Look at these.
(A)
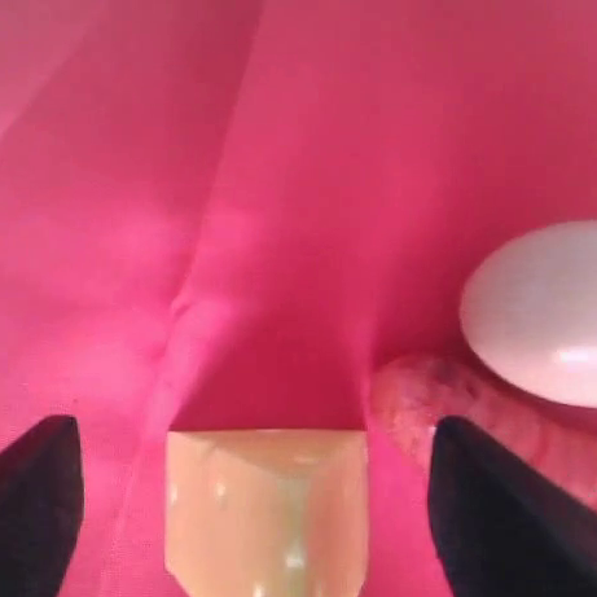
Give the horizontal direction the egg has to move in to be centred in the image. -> left
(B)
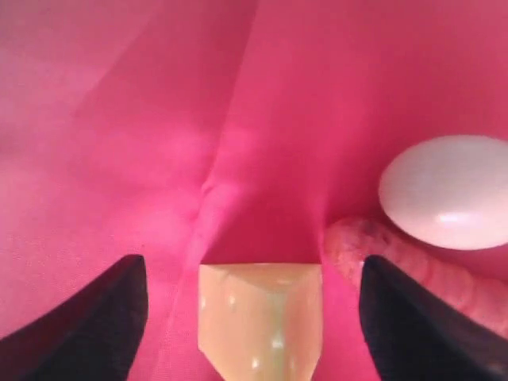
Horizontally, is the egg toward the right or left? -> right
